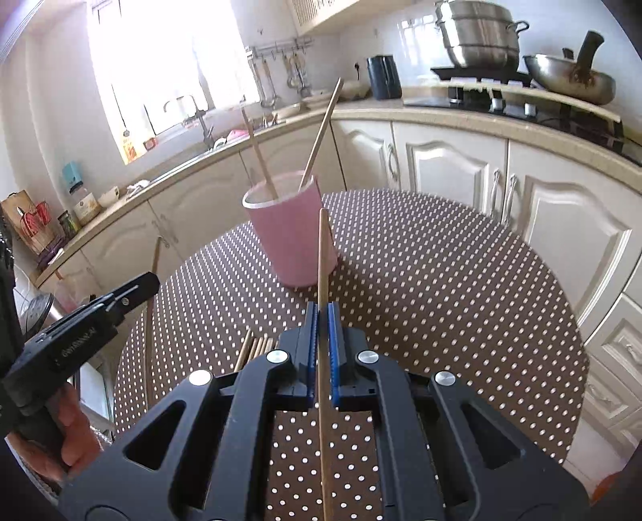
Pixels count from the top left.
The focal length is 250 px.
Is it point (x=197, y=247) or point (x=313, y=293) that's closer to the camera? Tell me briefly.

point (x=313, y=293)

Is point (x=152, y=230) more than 0.66 m from where the picture was taken?

Yes

i need the depth for point (x=474, y=348)
Tell me briefly.

About 0.171 m from the camera.

Are the camera and point (x=330, y=308) separated by more than 0.3 m?

No

Which is nearer to us in this shot, point (x=438, y=385) or point (x=488, y=180)? Answer in a sentence.

It's point (x=438, y=385).

Taking depth into account, what's the distance between point (x=474, y=348) and point (x=438, y=385)? Tell me briefly.

About 0.151 m, straight-line.

